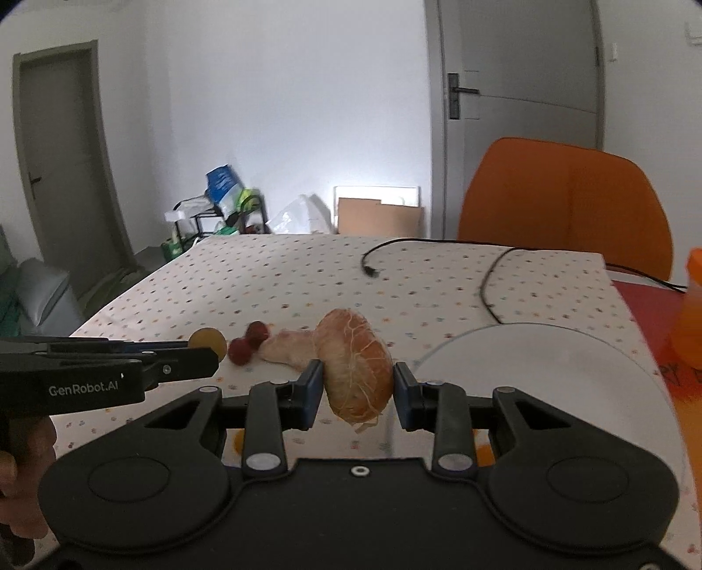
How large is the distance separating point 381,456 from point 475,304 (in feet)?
0.657

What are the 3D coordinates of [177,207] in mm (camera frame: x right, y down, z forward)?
(-1175, -523, 1818)

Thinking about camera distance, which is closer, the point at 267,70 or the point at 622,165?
the point at 622,165

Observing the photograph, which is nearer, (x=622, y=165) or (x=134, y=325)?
(x=134, y=325)

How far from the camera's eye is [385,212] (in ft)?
5.392

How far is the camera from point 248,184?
6.175 ft

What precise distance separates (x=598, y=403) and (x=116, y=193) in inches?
116.59

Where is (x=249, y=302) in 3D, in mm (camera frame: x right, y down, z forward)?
(-130, 16, 369)

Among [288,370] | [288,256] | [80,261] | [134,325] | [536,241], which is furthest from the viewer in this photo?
[80,261]

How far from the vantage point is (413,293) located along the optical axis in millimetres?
364

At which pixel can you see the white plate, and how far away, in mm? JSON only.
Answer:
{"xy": [549, 364], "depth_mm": 225}

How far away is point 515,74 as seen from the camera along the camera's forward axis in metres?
1.157

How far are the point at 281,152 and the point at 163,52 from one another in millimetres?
1293

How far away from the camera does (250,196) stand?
176.7 cm

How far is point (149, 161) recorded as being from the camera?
200.0 cm

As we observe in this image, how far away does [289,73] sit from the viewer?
4.835 feet

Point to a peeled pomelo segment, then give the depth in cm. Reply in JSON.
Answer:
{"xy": [356, 376], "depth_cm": 12.7}

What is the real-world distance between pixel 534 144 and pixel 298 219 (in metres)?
1.270

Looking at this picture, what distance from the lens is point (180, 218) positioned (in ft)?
6.029
